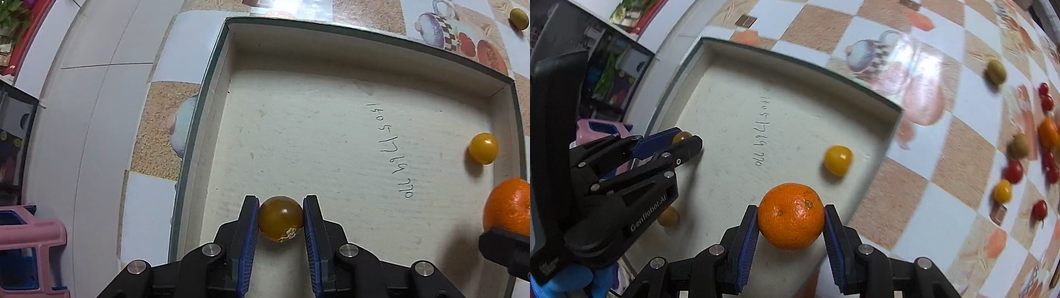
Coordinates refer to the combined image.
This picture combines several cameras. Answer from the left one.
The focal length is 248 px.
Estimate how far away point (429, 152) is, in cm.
14.1
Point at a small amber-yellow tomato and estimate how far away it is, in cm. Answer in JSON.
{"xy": [280, 218], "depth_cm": 11.2}
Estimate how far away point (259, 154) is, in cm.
14.6
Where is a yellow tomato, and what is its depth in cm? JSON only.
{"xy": [483, 148], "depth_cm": 12.4}
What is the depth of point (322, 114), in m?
0.150
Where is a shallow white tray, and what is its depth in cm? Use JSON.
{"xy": [360, 42], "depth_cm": 13.6}
